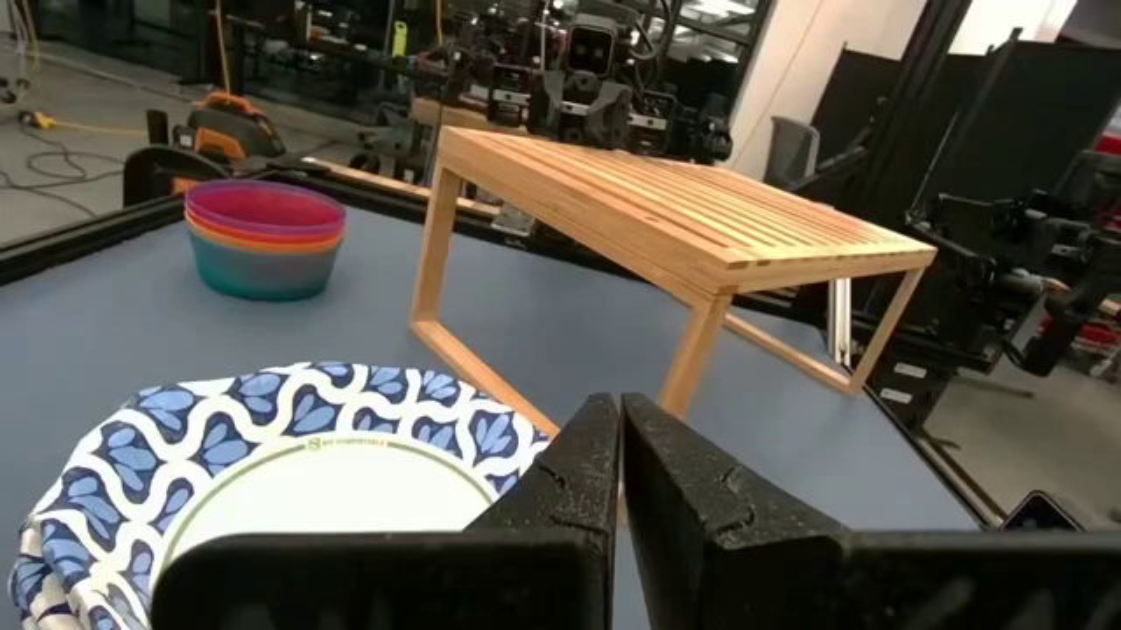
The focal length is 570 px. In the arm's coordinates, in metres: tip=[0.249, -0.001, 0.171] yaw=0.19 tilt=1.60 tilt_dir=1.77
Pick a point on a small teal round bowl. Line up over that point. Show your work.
Small teal round bowl: at (247, 273)
Spot straight below the gripper: below the image
Gap right in the image ≈ -0.237 m
Gap up in the image ≈ 0.333 m
Image right, in the arm's axes = (cos(yaw), sin(yaw)) = (cos(0.19), sin(0.19)) = (0.982, 0.189)
Image up, in the arm's axes = (-sin(yaw), cos(yaw)) = (-0.189, 0.982)
Move = gap right × image right + gap up × image up = -0.237 × (0.982, 0.189) + 0.333 × (-0.189, 0.982) = (-0.296, 0.282) m
Goal = tip + move = (0.249, -0.001) + (-0.296, 0.282) = (-0.047, 0.281) m
Length of the move = √((-0.296)² + 0.282²) = 0.409 m
Lined up to begin with (within 0.02 m)? 0.409 ≥ 0.02, so no
